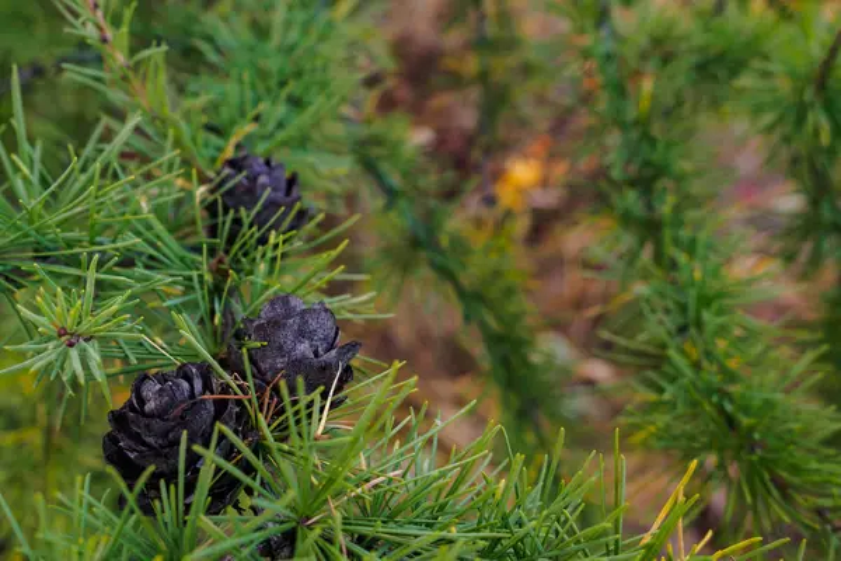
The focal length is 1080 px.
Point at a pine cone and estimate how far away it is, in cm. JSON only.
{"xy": [166, 428], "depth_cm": 16.5}
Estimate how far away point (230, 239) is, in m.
0.215
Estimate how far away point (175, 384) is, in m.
0.168
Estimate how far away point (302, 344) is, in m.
0.175
